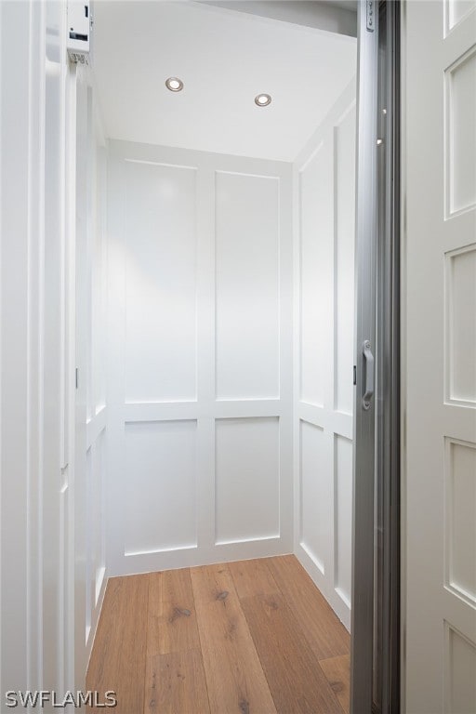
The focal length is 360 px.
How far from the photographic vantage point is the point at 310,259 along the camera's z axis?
195 cm

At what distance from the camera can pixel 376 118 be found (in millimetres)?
1080

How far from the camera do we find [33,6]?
581mm

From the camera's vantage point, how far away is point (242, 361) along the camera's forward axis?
2.13 m

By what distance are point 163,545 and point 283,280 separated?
1.66 m

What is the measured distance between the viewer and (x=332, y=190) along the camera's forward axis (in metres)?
1.68

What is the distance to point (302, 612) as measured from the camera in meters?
1.66

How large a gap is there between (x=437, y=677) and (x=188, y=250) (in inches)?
76.9

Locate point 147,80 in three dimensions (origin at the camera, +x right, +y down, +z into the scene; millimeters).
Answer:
(-377, -1151, 1507)

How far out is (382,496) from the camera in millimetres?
1064

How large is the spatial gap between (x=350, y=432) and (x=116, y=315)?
1313 mm

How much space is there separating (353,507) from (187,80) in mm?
1746

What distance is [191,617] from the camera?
162 cm

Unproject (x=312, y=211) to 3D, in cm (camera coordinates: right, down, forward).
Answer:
(40, -77, 192)

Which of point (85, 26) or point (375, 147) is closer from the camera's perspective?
point (85, 26)

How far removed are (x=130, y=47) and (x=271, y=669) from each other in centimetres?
237

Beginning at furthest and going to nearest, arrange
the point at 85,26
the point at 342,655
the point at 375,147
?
1. the point at 342,655
2. the point at 375,147
3. the point at 85,26

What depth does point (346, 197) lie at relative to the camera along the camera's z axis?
159 centimetres

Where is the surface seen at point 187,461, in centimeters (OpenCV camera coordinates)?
(-29, 59, 205)

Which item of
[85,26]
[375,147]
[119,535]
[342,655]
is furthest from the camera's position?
[119,535]

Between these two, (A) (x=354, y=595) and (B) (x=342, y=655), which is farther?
(B) (x=342, y=655)

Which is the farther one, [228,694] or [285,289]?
[285,289]

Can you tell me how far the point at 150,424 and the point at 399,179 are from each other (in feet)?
5.30
